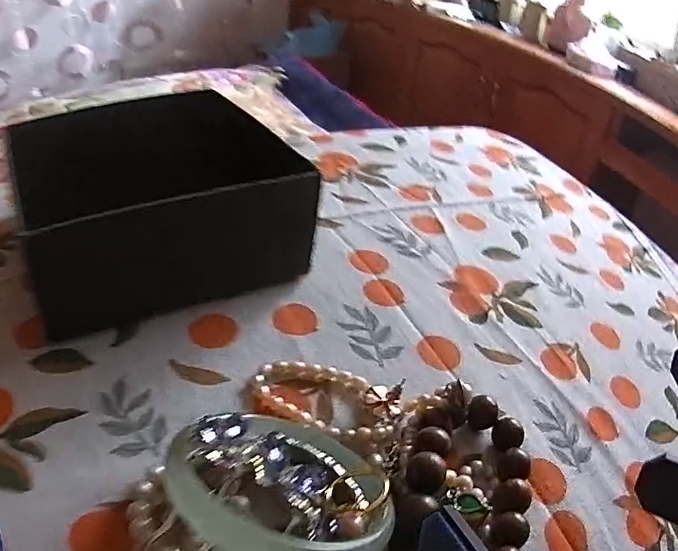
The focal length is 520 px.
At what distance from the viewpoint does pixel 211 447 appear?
13.5 centimetres

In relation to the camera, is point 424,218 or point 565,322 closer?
point 565,322

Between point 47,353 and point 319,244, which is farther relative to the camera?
point 319,244

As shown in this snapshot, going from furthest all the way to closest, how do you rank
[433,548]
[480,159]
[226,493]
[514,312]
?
[480,159], [514,312], [226,493], [433,548]

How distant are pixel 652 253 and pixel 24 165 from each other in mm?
449

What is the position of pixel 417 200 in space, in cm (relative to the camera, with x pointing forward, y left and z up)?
(34.2, -5.3, 5.0)

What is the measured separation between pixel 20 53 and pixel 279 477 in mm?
2073

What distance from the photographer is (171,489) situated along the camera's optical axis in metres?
0.122

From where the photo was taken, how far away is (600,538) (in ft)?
0.554

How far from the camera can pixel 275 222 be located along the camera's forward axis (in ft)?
0.722

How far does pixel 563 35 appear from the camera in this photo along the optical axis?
1.427m

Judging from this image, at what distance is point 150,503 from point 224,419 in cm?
3.8

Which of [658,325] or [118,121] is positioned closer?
[118,121]

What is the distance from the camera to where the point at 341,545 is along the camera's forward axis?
0.389 feet

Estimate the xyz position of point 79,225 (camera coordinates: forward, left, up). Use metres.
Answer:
(0.169, 0.091, 0.021)

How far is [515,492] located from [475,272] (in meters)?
0.143

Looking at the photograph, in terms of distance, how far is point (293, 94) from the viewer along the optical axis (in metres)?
1.311

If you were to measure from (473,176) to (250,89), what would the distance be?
1.052 meters

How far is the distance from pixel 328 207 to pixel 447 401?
0.160 meters

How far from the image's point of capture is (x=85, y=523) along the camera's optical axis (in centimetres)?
13.7

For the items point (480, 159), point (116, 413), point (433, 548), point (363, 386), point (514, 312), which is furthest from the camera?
point (480, 159)

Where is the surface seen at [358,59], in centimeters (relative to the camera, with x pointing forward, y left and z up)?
(190.6, -11.3, 83.3)

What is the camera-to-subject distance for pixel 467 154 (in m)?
0.426
